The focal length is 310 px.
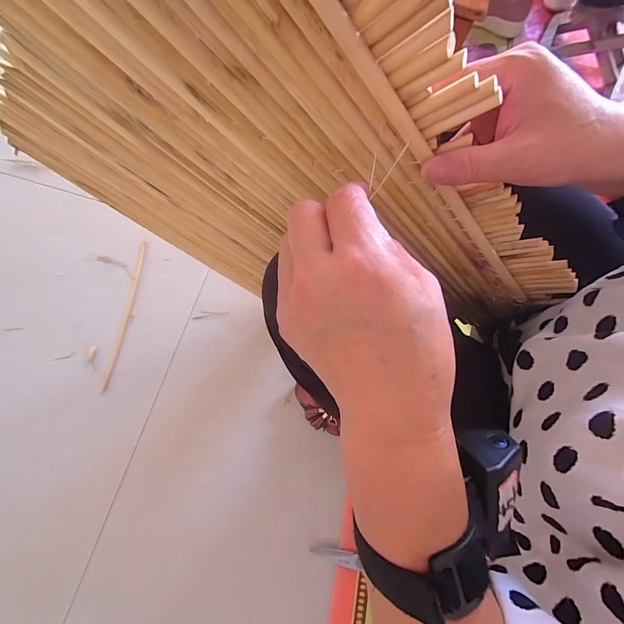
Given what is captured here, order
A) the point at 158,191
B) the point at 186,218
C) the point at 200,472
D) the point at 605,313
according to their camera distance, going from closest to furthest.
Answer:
the point at 605,313
the point at 158,191
the point at 186,218
the point at 200,472

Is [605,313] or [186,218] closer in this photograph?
[605,313]

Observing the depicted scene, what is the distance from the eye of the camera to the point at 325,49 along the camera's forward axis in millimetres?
156

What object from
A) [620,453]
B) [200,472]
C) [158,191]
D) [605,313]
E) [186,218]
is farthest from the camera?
[200,472]

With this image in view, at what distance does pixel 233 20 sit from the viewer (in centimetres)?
15.7

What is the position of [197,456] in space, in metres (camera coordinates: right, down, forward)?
(-0.226, 0.284, 0.619)

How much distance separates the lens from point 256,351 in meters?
0.698

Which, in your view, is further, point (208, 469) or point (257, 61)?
point (208, 469)

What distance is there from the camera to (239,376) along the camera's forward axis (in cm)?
68.2

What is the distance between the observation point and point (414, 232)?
0.910 ft

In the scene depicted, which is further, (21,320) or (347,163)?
(21,320)

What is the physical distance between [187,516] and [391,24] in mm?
727

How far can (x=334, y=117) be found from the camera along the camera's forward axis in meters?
0.192

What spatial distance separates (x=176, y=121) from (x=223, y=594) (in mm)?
732

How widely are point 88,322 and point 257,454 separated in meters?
0.452

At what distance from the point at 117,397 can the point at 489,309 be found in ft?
2.218

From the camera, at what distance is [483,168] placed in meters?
0.186

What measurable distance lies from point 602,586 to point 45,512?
31.53 inches

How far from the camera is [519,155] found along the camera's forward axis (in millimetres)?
179

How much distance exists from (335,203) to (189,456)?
628 mm

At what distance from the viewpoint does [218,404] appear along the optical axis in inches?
25.86

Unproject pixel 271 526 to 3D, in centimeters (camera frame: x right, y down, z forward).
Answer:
(-7.6, 40.6, 59.4)

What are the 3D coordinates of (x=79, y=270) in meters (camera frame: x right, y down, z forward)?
(-0.512, -0.092, 0.691)
